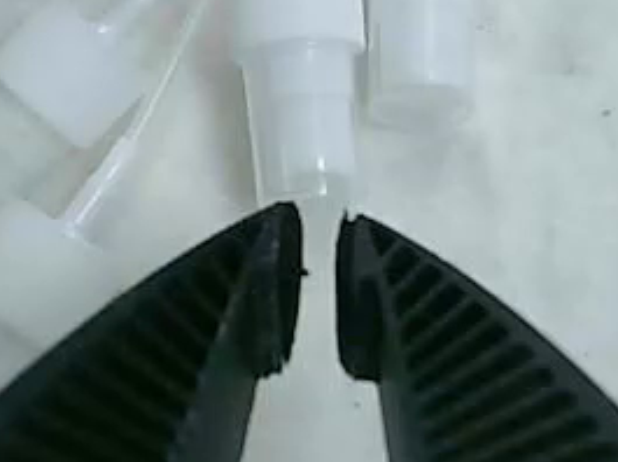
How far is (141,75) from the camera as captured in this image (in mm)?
200

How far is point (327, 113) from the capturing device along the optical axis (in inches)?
7.05

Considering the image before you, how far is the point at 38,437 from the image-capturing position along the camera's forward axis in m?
0.10

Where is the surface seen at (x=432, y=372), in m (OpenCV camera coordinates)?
(0.013, 0.015, 0.112)

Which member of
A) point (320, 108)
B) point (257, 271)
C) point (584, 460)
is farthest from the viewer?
point (320, 108)

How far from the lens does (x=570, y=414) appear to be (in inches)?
3.98

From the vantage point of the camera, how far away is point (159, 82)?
0.20 m

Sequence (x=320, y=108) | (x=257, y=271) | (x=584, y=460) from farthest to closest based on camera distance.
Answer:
1. (x=320, y=108)
2. (x=257, y=271)
3. (x=584, y=460)

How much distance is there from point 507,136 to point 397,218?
0.03 meters

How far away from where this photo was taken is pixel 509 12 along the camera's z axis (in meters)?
0.20

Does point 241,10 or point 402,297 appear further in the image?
point 241,10

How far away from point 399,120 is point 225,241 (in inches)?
2.68

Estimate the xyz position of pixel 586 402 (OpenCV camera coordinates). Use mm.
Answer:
(27, 16, 102)

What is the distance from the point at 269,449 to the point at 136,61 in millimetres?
75

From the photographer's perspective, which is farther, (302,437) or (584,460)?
(302,437)

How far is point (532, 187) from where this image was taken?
7.54 inches

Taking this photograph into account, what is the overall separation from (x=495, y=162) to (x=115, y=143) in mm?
72

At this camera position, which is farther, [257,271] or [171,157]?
[171,157]

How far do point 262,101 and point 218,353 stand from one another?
7.5cm

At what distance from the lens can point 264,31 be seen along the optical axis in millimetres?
181

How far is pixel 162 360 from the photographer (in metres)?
0.11

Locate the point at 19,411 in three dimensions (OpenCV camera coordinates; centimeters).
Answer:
(-2.7, 1.7, 10.3)

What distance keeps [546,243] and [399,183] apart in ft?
0.09
